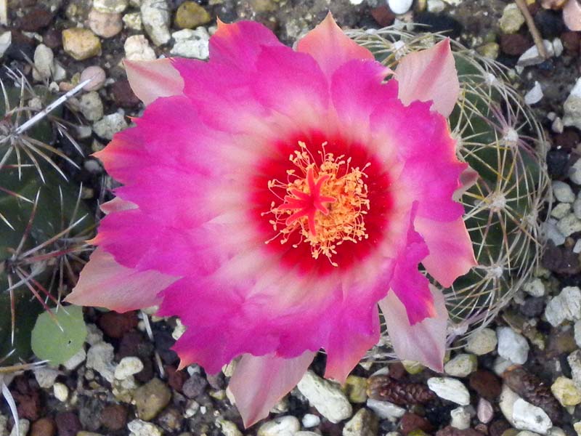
the pink flower @ x=286, y=206 physical width	7 centimetres.
farther from camera (the brown rock @ x=118, y=323 vs the green cactus @ x=497, y=184)	The brown rock.
true distance the pink petal @ x=412, y=279 to the small pebble @ x=325, y=397	7 centimetres.
estimated depth of the small pebble @ x=325, y=397	24 centimetres.
measured distance the green cactus @ x=497, y=184 to the brown rock @ x=118, y=323	9 centimetres.
